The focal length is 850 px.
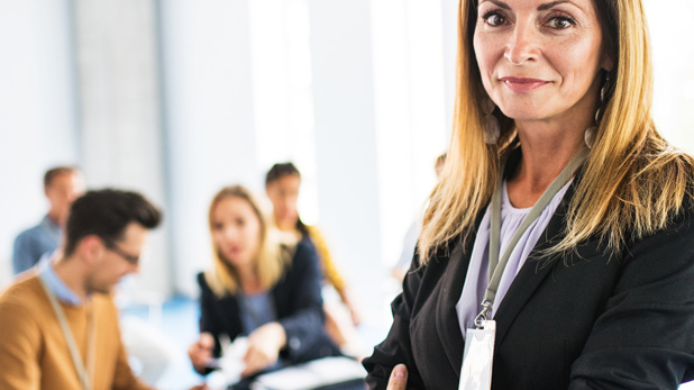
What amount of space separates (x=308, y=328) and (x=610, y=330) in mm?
2458

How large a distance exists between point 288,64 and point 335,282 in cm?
408

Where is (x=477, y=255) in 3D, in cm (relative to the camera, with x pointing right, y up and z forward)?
(21, -10, 133)

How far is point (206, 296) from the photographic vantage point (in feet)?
11.7

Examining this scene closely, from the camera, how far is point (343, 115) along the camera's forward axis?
712 centimetres

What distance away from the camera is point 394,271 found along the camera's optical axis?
14.6 feet

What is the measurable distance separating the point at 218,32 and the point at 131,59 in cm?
102

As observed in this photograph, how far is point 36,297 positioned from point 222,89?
5985 mm

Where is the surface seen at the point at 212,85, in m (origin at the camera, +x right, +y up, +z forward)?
(-1.33, 1.08, 8.49)

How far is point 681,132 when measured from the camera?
5702 millimetres

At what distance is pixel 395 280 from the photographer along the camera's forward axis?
467 cm

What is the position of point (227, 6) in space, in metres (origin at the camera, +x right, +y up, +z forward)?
(-1.15, 1.82, 8.25)

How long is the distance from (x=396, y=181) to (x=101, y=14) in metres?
3.67

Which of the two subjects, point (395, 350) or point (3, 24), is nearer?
point (395, 350)

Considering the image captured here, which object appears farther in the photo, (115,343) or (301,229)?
(301,229)

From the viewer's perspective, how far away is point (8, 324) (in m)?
2.45

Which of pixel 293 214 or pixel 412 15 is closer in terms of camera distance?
pixel 293 214

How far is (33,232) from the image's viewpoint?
510 cm

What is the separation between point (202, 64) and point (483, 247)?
7568 millimetres

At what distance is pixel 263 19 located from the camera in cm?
811

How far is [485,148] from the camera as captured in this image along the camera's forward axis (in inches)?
56.3

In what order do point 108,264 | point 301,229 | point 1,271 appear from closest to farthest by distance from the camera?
point 108,264
point 301,229
point 1,271

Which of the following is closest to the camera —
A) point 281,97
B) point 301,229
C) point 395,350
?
point 395,350
